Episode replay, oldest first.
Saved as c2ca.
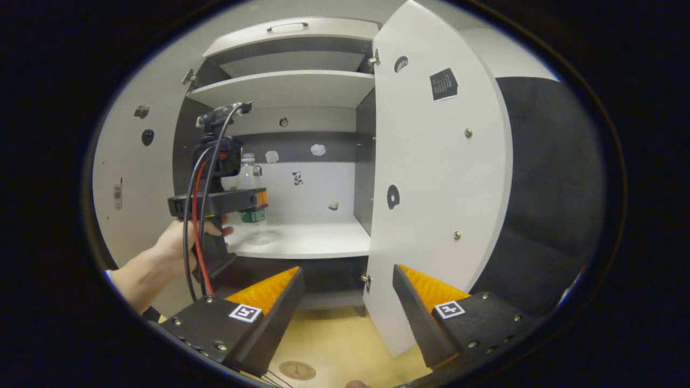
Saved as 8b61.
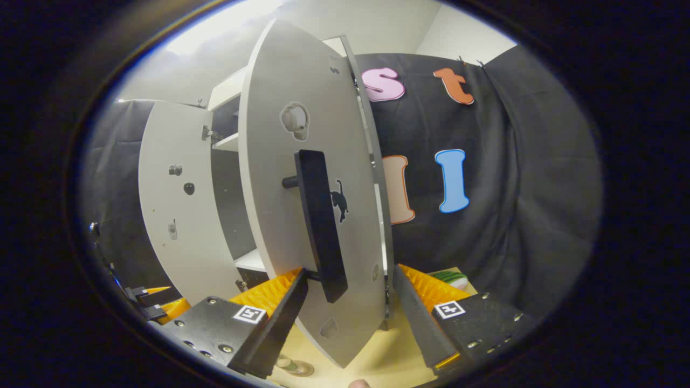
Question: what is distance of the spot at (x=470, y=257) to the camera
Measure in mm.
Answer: 616 mm

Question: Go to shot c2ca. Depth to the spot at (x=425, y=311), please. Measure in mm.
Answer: 70 mm

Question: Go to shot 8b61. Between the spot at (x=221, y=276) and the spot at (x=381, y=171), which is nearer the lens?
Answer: The spot at (x=381, y=171)

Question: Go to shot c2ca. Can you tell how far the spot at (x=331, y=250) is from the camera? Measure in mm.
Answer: 356 mm

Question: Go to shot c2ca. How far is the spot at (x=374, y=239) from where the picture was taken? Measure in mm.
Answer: 346 mm

